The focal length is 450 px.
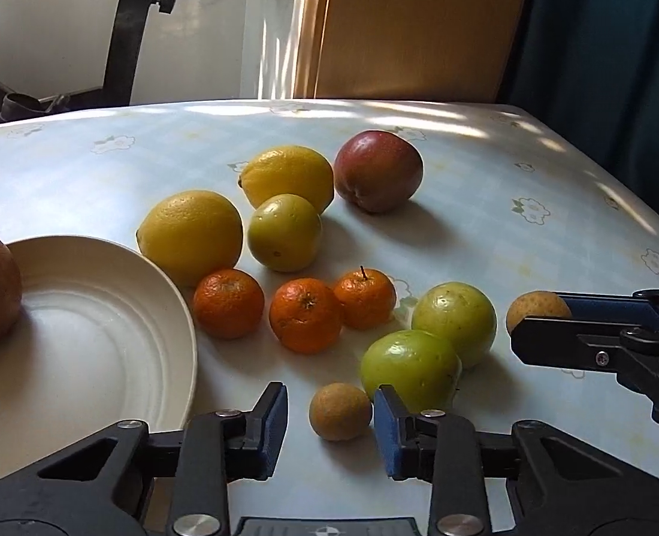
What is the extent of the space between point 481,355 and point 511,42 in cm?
58.6

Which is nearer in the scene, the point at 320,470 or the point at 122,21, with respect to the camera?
the point at 320,470

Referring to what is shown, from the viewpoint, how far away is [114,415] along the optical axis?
18.9 centimetres

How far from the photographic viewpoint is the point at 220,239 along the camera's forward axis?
246 millimetres

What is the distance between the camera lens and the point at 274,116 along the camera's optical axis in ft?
1.56

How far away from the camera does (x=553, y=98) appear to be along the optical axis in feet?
2.10

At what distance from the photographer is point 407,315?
0.27m

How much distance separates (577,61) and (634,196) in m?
0.25

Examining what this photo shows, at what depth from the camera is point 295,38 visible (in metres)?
0.64

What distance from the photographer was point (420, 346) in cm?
20.0

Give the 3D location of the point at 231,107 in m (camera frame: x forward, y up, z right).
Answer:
(0.485, 0.185, -0.112)

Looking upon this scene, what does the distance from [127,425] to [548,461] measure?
9.2 centimetres

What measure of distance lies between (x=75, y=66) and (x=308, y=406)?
3.641 ft

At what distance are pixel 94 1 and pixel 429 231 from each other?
3.339 feet

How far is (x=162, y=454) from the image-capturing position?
9.0 cm

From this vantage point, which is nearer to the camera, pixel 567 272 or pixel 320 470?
pixel 320 470

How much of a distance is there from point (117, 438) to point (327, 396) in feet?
0.40

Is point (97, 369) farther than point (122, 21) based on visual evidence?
No

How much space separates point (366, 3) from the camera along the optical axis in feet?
1.66

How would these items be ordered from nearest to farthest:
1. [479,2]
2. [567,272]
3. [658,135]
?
1. [567,272]
2. [658,135]
3. [479,2]

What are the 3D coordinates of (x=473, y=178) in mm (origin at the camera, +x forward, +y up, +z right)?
(426, 90, 144)

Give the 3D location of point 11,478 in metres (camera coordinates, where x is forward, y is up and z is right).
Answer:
(0.060, -0.038, -0.059)

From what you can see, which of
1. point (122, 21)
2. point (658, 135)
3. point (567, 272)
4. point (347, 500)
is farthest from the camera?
point (122, 21)
